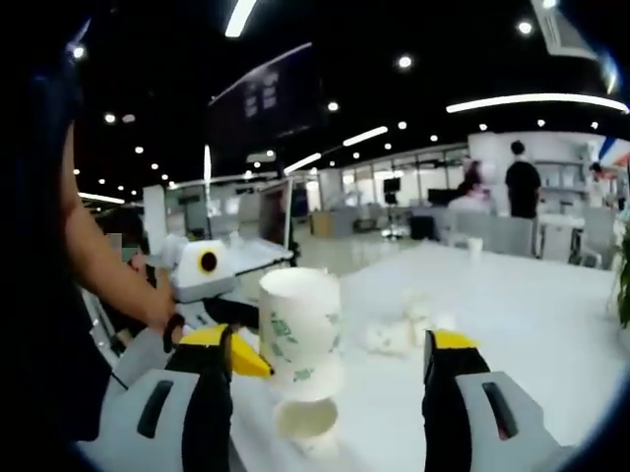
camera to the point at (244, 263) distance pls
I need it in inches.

I'd estimate 25.0 in.

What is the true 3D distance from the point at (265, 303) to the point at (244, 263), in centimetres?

It comes to 56.3 cm.

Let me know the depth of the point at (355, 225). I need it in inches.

210.5 in.

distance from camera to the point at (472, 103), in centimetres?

217.8 cm from the camera.

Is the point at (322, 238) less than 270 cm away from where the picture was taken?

no

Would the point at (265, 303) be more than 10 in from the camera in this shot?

no

